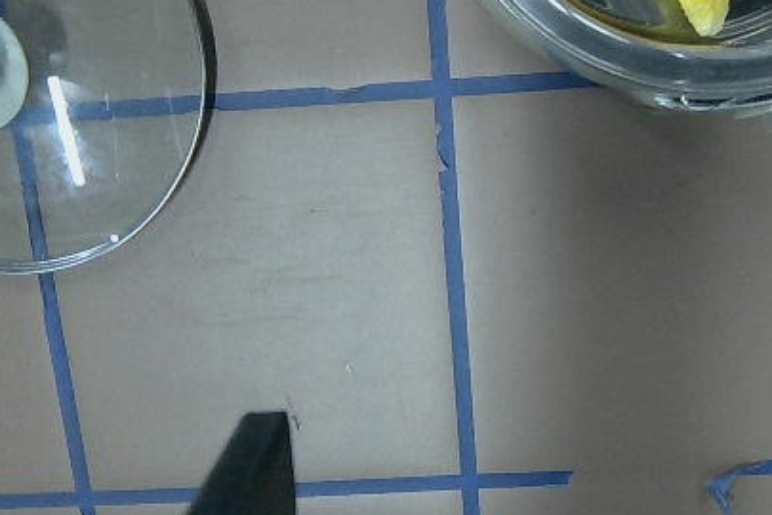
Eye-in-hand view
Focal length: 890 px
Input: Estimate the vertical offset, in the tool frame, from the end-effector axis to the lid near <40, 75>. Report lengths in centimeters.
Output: 4.6 centimetres up.
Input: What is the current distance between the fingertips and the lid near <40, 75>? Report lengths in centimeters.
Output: Approx. 44.3 centimetres.
